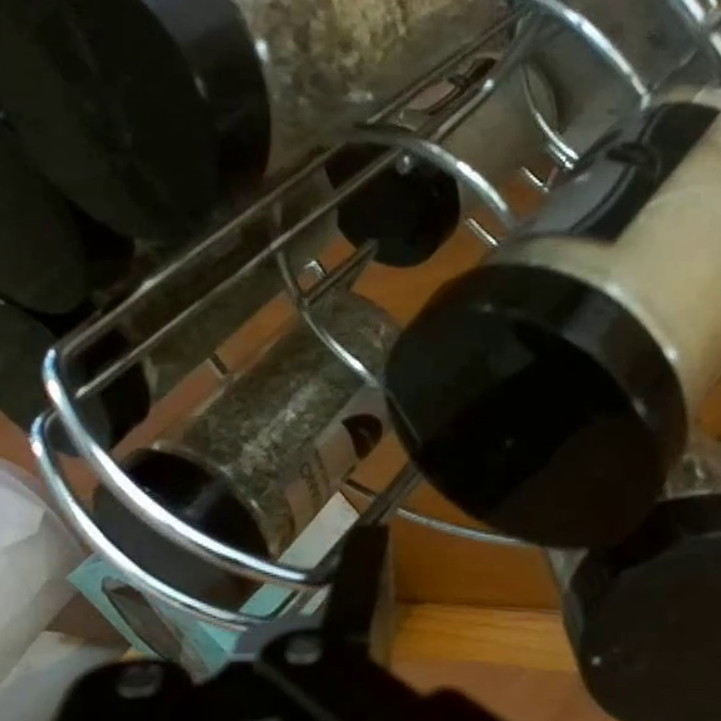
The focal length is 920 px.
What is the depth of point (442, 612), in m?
0.623
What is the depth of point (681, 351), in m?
0.130
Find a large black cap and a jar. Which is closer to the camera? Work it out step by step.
Large black cap: pixel (534, 391), depth: about 12.5 cm
Jar: pixel (9, 225), depth: about 15.4 cm
Depths: 12.5 < 15.4
Closer: large black cap
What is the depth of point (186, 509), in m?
0.185
